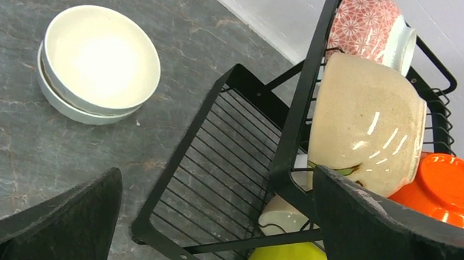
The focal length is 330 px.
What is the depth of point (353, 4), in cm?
29.1
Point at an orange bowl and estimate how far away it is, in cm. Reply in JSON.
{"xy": [447, 192], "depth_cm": 25.8}
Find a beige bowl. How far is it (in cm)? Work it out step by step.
Position in the image: (368, 120)
Edge pixels: (314, 111), (422, 139)
Span in the image = √((422 − 314)² + (139 − 111)²) = 112 px
True span ≈ 7.3 cm
Distance = focal length × true span / span in the image = 330 × 7.3 / 112 = 21.5 cm
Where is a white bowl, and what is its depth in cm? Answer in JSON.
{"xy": [101, 56], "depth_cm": 34.3}
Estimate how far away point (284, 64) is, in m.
0.682
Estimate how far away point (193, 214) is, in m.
0.432
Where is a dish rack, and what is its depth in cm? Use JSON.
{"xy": [229, 168], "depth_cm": 49.6}
